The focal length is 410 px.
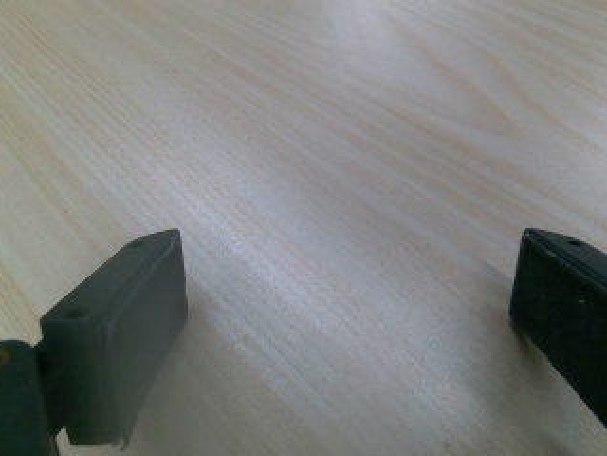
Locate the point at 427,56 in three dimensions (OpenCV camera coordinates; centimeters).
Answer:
(5.7, -7.9, 18.8)

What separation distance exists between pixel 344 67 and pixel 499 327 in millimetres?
127

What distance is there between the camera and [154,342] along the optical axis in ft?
0.283

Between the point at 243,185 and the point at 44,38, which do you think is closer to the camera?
the point at 243,185

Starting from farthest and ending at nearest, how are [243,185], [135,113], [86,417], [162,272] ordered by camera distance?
[135,113]
[243,185]
[162,272]
[86,417]

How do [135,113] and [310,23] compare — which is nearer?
[135,113]

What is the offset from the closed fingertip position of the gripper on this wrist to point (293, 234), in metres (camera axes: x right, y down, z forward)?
(-0.015, -0.004, 0.034)

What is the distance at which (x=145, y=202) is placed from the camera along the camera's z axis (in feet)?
0.510

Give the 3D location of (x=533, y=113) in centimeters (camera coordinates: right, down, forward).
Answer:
(9.6, -4.8, 16.9)

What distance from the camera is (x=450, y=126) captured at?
0.548ft

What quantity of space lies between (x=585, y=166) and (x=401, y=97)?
7.6 cm

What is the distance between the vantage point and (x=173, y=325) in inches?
3.94

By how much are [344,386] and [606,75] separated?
0.176 m

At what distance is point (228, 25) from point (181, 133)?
0.072m

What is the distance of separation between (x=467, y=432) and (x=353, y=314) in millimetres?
46

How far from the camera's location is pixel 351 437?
11.4cm

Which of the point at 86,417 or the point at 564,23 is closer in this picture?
the point at 86,417

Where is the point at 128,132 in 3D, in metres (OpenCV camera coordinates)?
(-0.073, -0.040, 0.173)

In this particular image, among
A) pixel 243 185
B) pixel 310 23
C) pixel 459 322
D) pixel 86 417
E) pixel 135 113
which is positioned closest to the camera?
pixel 86 417

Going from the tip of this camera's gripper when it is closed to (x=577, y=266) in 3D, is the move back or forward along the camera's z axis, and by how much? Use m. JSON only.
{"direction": "back", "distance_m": 0.033}

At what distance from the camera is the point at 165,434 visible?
4.62 inches

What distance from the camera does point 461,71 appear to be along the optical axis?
182 mm

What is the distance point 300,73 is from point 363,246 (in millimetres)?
90

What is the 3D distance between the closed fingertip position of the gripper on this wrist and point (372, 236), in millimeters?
35

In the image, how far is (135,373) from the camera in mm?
76

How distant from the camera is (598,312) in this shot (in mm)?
74

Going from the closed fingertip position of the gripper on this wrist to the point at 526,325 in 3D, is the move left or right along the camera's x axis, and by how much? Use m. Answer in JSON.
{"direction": "right", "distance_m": 0.047}
